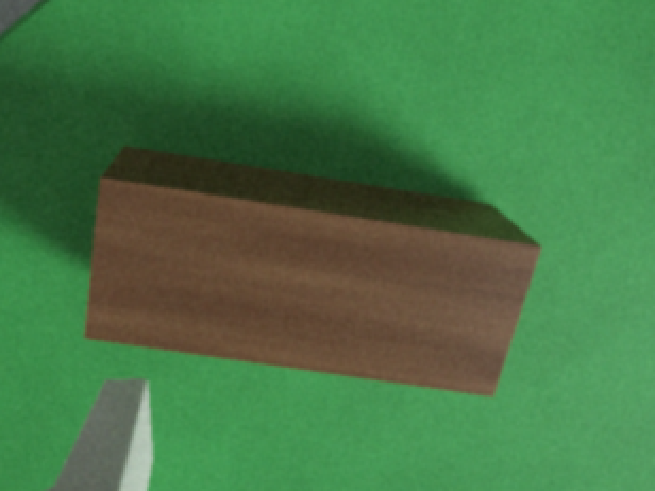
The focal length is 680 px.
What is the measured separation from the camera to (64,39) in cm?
17.9

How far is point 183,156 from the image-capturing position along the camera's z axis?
0.635 feet

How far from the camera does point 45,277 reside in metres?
0.20

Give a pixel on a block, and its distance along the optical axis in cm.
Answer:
(305, 273), 17.4 cm

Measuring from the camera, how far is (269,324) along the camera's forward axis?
0.18m

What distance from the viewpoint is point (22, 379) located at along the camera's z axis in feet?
0.70

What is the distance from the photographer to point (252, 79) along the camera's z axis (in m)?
0.19

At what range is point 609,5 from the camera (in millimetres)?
196
